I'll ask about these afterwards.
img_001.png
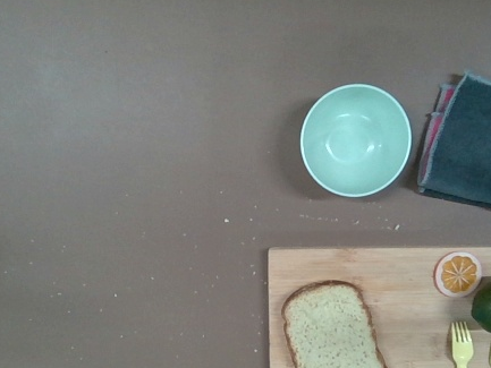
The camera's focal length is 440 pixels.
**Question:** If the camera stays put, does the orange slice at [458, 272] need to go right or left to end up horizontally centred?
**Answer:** Left.

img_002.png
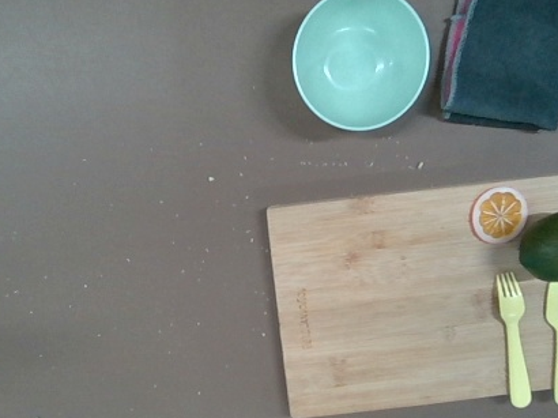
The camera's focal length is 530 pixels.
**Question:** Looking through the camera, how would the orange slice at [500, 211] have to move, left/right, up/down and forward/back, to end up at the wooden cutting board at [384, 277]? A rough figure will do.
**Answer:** 0.11 metres to the left; 0.07 metres down; 0.02 metres forward.

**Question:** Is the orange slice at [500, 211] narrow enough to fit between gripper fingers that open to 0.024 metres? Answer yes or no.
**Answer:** No.

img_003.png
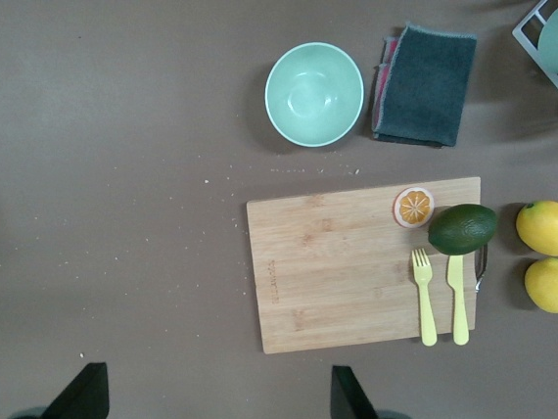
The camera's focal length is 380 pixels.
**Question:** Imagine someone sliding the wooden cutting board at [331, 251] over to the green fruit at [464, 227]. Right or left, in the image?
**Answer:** Right.

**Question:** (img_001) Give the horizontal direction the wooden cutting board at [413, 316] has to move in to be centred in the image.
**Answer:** Left.

